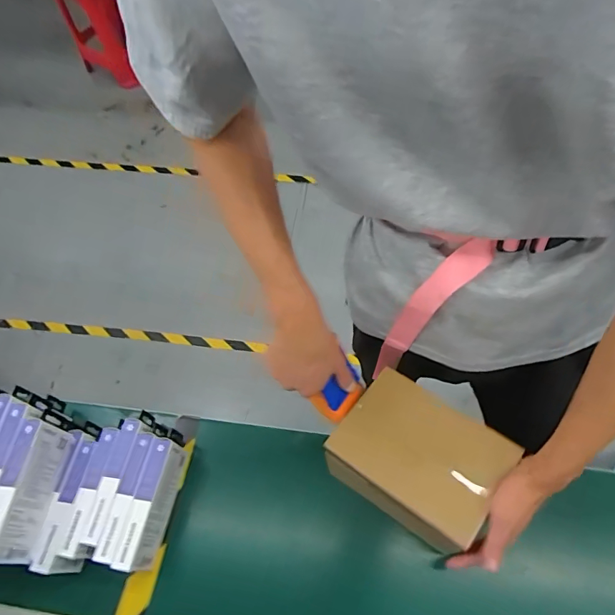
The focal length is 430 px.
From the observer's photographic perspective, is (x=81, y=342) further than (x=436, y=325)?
Yes

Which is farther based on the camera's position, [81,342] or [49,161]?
[49,161]

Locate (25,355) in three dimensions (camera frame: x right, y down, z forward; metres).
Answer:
(-1.044, 0.193, 1.710)

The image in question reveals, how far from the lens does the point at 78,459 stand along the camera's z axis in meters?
0.640

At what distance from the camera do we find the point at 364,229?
481mm

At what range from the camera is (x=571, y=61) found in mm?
219

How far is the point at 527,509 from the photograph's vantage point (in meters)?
0.440

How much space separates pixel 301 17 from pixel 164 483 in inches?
23.03

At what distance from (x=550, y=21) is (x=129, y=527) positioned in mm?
668

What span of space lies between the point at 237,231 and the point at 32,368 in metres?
1.584

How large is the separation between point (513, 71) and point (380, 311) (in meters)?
0.308

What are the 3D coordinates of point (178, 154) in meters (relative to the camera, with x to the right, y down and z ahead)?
(-0.599, -0.714, 2.220)

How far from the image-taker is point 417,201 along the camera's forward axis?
1.116ft

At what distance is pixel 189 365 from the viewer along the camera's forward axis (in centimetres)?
182.4

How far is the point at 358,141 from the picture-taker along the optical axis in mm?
317

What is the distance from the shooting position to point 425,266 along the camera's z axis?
17.03 inches

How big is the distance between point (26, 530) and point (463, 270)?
2.065 ft

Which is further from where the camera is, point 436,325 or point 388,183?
point 436,325

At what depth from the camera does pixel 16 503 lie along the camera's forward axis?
55.7 centimetres

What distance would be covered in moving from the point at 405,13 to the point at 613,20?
3.70 inches

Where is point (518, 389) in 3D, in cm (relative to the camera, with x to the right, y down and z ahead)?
(31.8, 12.4, 61.3)

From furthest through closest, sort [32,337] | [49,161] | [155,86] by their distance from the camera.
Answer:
[49,161], [32,337], [155,86]

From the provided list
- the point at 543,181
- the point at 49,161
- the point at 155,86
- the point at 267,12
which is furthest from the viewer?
the point at 49,161
